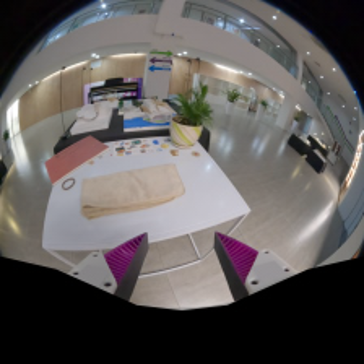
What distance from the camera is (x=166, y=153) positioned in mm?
717

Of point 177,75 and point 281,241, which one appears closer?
point 281,241

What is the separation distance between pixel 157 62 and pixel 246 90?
18.189 ft

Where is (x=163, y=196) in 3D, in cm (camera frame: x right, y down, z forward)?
(-6.5, 4.9, 48.7)

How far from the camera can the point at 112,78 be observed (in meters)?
2.679

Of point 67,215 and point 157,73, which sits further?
point 157,73

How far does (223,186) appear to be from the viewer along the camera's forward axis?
607 millimetres

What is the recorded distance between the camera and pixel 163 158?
68.4cm

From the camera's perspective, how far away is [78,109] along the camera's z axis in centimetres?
384.7

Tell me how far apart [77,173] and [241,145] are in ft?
10.177

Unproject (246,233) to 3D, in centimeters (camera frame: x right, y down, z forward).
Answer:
(68.9, 55.7, 135.1)

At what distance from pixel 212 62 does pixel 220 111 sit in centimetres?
255.7

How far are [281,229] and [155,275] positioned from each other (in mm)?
1577

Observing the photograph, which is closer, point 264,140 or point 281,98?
point 264,140

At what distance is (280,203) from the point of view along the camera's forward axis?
1.751 metres

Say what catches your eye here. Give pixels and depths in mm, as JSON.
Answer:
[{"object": "pale pot", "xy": [186, 134], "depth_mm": 688}, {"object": "white rectangular table", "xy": [196, 215], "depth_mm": 476}, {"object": "cluttered desk", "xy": [111, 111], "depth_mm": 1120}, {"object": "beige soft cloth towel", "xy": [134, 190], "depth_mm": 478}]

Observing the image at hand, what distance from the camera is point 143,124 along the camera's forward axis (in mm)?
950

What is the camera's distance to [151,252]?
3.483 ft
